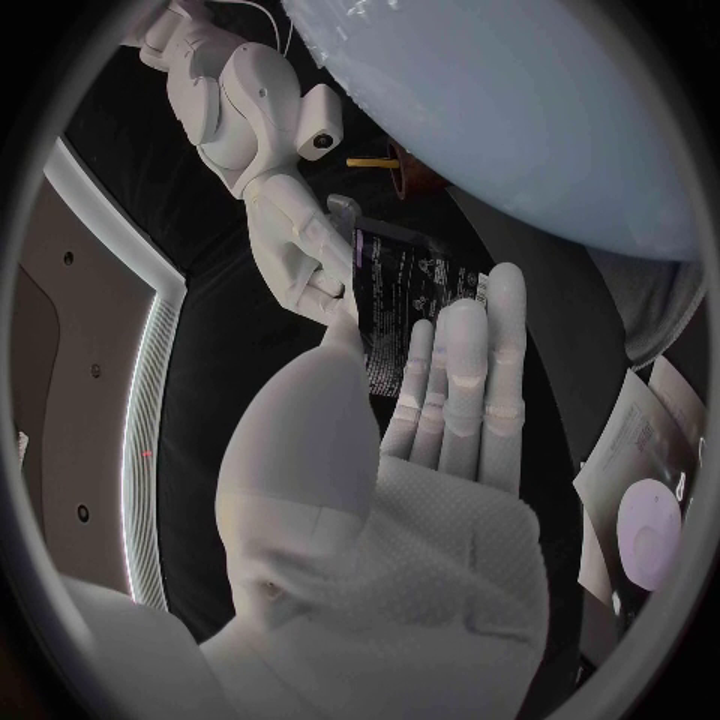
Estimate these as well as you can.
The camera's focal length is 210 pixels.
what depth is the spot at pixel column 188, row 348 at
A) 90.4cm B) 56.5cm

A

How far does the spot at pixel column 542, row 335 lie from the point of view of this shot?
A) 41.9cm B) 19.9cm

B

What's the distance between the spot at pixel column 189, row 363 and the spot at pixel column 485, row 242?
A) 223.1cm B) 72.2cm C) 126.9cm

C

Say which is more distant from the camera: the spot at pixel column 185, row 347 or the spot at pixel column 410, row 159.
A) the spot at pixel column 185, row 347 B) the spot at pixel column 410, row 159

A

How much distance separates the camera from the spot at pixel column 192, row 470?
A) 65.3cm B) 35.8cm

A

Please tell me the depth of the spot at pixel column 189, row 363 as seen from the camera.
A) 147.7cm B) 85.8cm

B

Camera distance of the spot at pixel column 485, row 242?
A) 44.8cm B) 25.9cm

B

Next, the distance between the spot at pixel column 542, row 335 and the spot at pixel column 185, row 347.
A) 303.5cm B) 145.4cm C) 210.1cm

B

